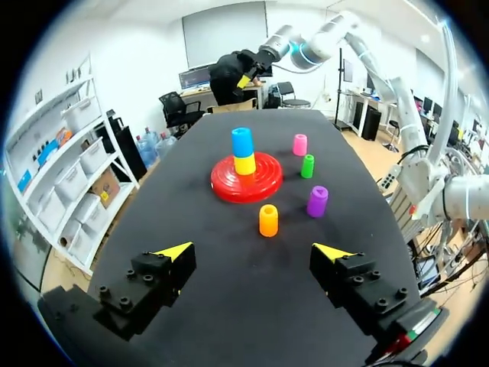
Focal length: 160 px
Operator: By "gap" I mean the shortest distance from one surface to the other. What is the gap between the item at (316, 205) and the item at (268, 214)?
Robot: ~6.8 cm.
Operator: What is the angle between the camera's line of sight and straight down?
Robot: ~50°.
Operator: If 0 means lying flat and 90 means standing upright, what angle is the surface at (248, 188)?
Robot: ~5°.
